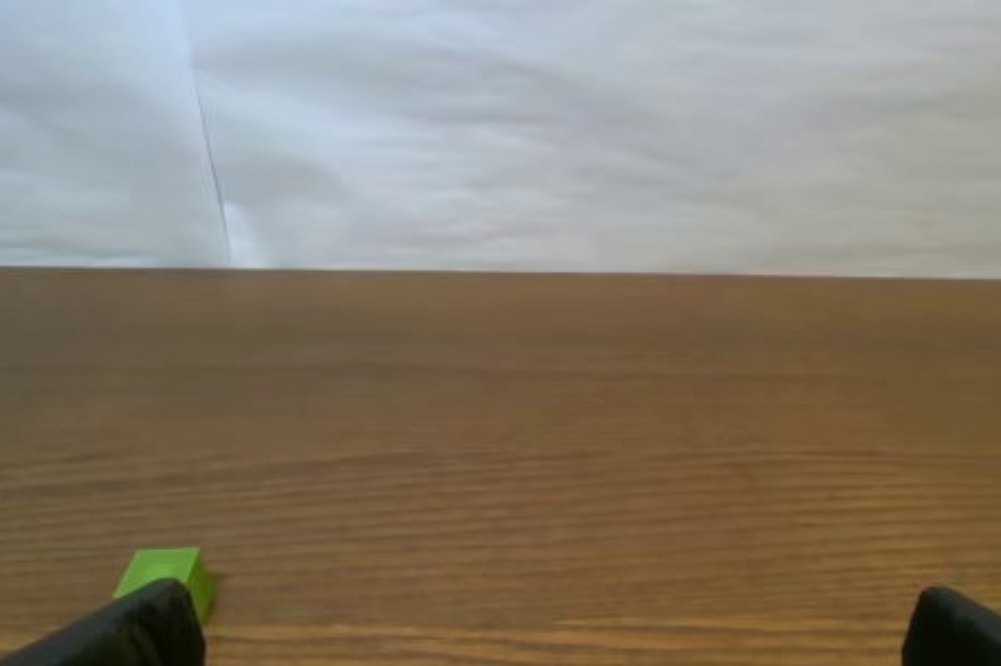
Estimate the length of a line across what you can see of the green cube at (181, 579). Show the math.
Physical span ≈ 3.5 cm
Endpoints: (130, 565), (214, 589)
Span in pixels = √((214 - 130)² + (589 - 565)²) = 87 px
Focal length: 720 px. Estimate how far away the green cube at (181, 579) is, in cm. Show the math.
Depth = focal length · physical span / span in pixels = 720 · 3.5 / 87 = 29.0 cm
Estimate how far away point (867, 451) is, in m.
0.433
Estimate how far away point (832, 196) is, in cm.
62.5
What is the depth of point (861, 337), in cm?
56.3
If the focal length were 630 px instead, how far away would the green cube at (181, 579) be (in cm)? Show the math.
Depth = focal length · physical span / span in pixels = 630 · 3.5 / 87 = 25.3 cm
